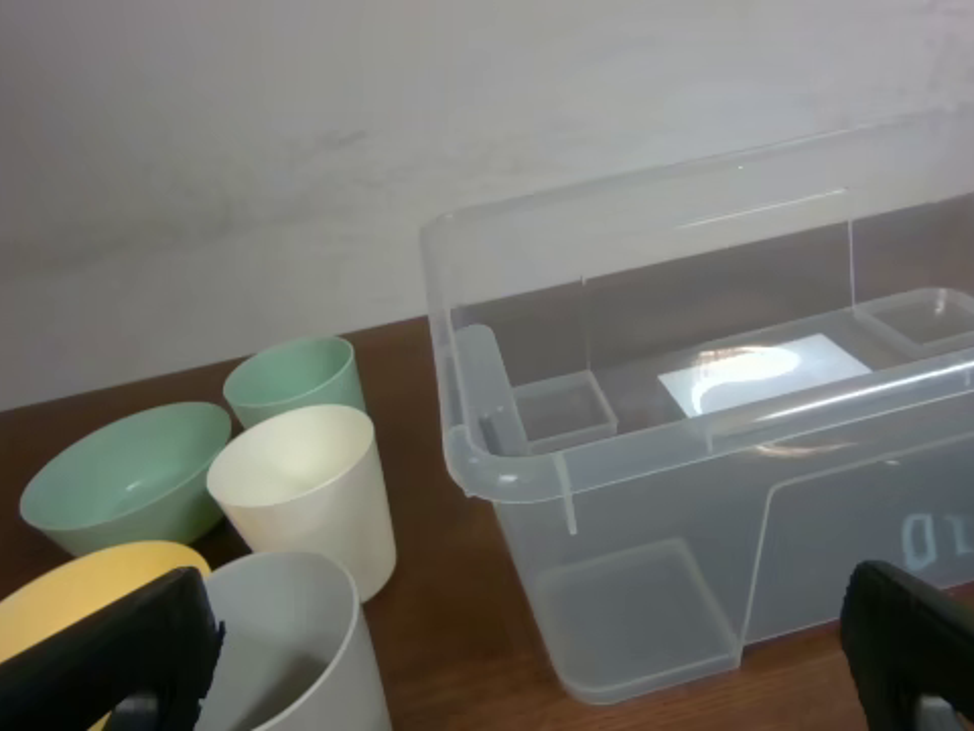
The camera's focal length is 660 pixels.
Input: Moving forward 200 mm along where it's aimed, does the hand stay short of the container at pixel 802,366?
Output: yes
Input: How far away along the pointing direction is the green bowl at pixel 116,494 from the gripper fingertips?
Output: Roughly 281 mm.
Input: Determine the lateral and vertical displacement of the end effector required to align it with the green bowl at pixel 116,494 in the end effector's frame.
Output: Go 279 mm to the left and 195 mm down.
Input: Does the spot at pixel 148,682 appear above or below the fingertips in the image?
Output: The spot at pixel 148,682 appears below the fingertips in the image.
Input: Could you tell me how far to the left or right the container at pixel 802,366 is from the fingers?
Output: Maybe 179 mm to the right.
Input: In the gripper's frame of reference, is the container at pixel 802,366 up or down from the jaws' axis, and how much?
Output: The TCP, moving up or down in the gripper's own frame to center on the container at pixel 802,366, needs to go 121 mm down.
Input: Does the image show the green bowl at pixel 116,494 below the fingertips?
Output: No.
